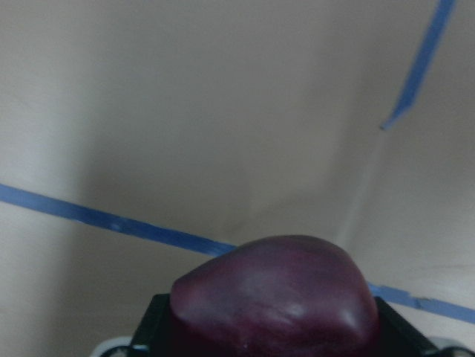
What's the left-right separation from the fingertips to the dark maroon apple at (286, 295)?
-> Right: 0.6 cm
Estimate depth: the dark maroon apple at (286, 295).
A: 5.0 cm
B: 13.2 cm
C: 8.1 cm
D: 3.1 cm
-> B
